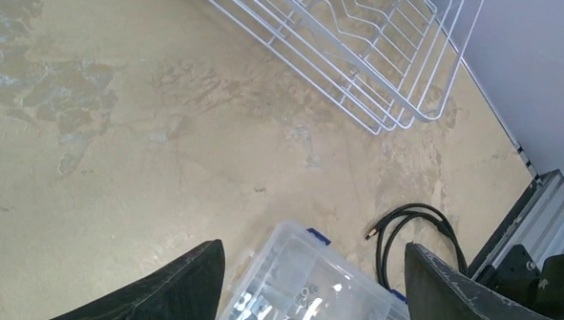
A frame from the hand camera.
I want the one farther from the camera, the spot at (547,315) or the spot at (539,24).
spot at (539,24)
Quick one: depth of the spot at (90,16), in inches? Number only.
17.1
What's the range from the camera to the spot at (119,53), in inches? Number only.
17.2
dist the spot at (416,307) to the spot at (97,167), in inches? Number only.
13.7
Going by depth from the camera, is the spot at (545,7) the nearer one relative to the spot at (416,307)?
No
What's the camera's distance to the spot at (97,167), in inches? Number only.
15.6
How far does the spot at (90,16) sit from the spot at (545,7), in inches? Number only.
23.8
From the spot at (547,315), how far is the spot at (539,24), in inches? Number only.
17.0
